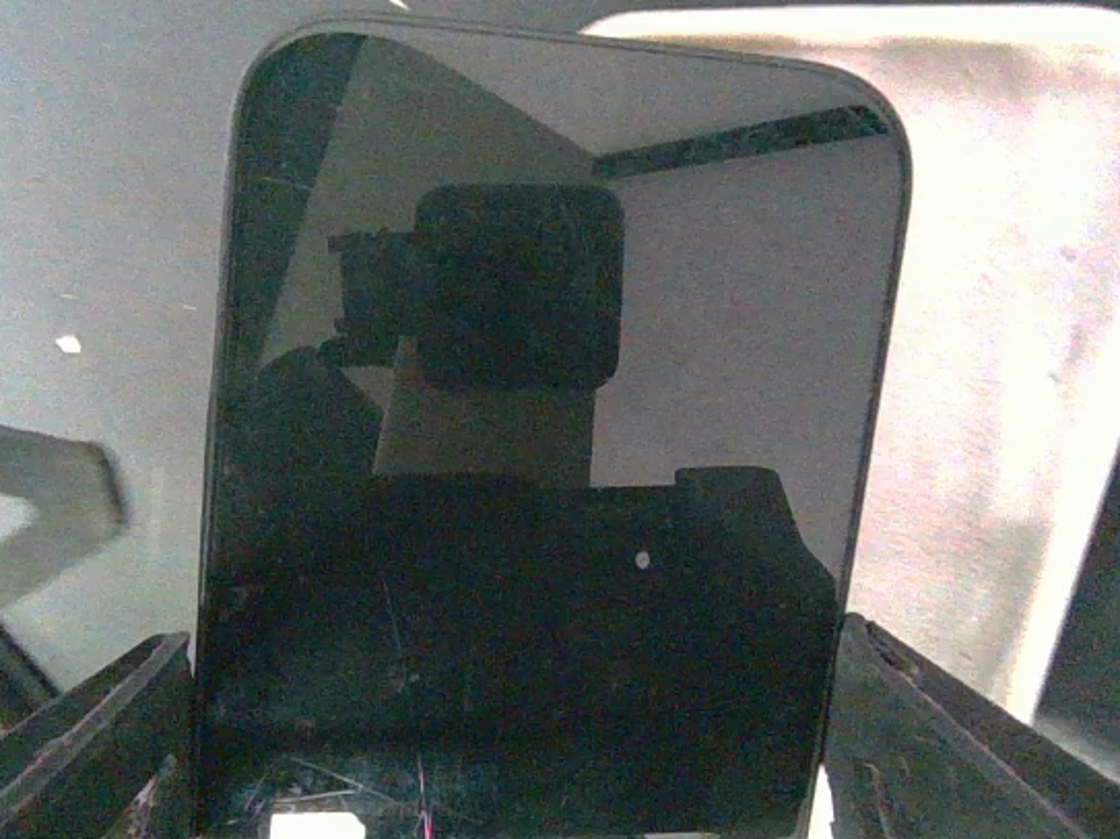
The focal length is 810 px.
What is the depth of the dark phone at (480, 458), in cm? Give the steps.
Physical size ≈ 7.3 cm
Endpoints: (212, 434), (859, 493)
Size in the image = √((859 - 212)² + (493 - 434)²) = 650 px
Distance from the camera = focal length × physical size / size in the image = 810 × 7.3 / 650 = 9.1 cm
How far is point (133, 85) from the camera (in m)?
0.194
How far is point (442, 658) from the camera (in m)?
0.090
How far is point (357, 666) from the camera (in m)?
0.090
